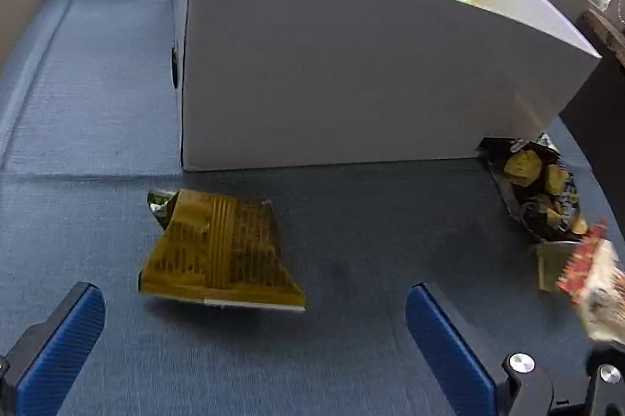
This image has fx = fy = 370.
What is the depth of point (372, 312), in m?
0.17
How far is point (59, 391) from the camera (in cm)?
7.1
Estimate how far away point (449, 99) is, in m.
0.18
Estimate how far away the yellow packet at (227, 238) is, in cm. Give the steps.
Real size ≈ 4.7 cm
Opposite edges: (220, 305), (232, 197)
Size in the image = sqrt((232 - 220)^2 + (305 - 197)^2) = 109 px
Distance = focal length * real size / size in the image = 370 * 4.7 / 109 = 16.0 cm
